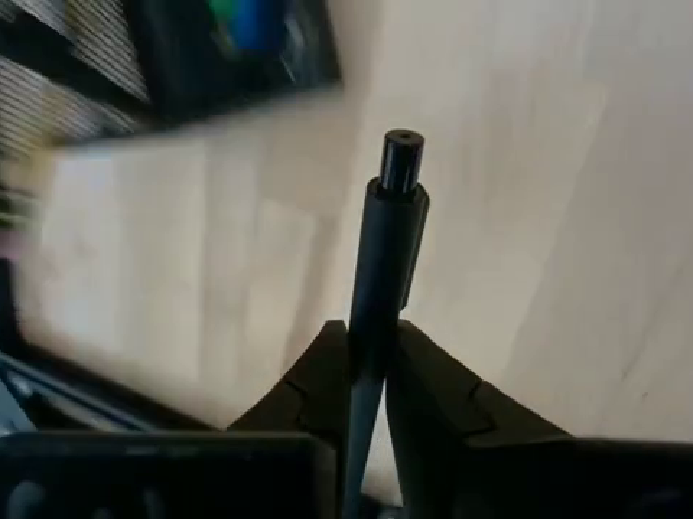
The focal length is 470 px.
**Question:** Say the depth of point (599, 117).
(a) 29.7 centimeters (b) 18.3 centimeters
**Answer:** b

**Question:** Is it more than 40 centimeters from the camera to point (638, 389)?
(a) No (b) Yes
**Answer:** a

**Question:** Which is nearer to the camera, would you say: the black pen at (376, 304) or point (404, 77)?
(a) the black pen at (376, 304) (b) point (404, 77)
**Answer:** a

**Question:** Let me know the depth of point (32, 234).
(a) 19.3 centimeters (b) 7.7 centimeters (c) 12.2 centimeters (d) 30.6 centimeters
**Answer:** d

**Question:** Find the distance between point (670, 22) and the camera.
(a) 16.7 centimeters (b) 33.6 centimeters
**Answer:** a

